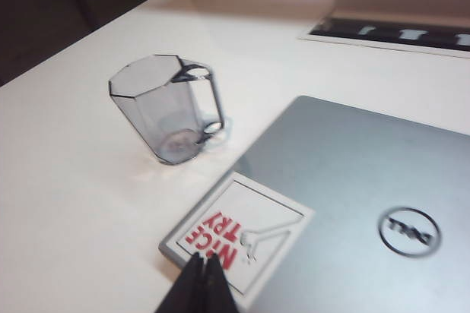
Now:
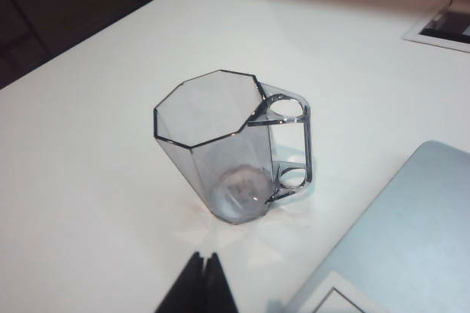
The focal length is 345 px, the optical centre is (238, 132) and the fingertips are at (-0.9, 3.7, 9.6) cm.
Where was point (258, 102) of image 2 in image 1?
[178, 68]
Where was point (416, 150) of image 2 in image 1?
[291, 102]
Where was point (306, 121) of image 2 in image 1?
[211, 79]
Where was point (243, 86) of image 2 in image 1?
[169, 62]
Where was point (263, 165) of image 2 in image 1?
[191, 120]
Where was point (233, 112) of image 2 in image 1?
[162, 76]
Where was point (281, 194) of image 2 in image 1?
[204, 137]
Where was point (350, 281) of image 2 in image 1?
[244, 175]
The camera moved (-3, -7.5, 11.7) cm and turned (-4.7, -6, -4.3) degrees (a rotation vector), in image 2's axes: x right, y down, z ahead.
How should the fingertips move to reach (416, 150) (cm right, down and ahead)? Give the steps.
Same point in image 1: (291, 102)
Lens distortion: small
Without the rotation = (291, 102) rotated by (4.7, 6, 4.3) degrees = (333, 78)
Shift in x = 333 - 416 = -83 px
Pixels from centre = 333 - 238 = 95 px
Depth = (focal length * move right - pixels from centre * move ahead) / shift = (345 * (-3) - 95 * 11.7) / (-83) = (-1035 - 1111.5) / (-83) = -2146.5 / (-83) = 25.9 cm
Right of the camera ~ 13.2 cm
Down from the camera ~ 1.4 cm
Offset = (right, down, depth) - fingertips = (13.2, 1.4, 25.9) - (-0.9, 3.7, 9.6) = (14.1, -2.3, 16.3) cm
Would closing now pinch that exact spot? no
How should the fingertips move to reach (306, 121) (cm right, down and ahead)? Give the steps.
Same point in image 1: (211, 79)
Lens distortion: small
Without the rotation = (211, 79) rotated by (4.7, 6, 4.3) degrees = (252, 49)
Shift in y = 49 - 121 = -72 px
Pixels from centre = 49 - 132 = -83 px
Depth = (focal length * move down - pixels from centre * move ahead) / shift = (345 * (-7.5) - (-83) * 11.7) / (-72) = (-2587.5 - (-971.1)) / (-72) = -1616.4 / (-72) = 22.5 cm
Right of the camera = (x - centre x) * depth / focal length = (306 - 238) * 22.5 / 345 = 4.4 cm
Down from the camera = (y - centre y) * depth / focal length = (121 - 132) * 22.5 / 345 = -0.7 cm
Offset = (right, down, depth) - fingertips = (4.4, -0.7, 22.5) - (-0.9, 3.7, 9.6) = (5.3, -4.4, 12.9) cm
Would closing now pinch that exact spot? no
